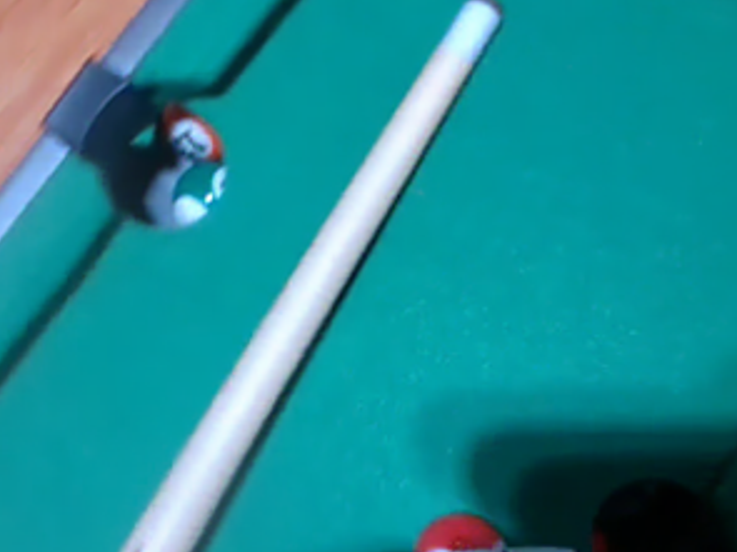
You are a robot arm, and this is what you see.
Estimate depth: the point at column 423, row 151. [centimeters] 32.5 centimetres
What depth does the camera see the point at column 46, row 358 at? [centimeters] 31.1 centimetres
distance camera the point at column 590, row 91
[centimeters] 33.0 centimetres
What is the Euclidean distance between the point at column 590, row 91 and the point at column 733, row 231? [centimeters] 5.7 centimetres
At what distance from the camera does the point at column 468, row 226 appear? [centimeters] 32.4 centimetres
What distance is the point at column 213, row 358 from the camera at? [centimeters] 31.5 centimetres
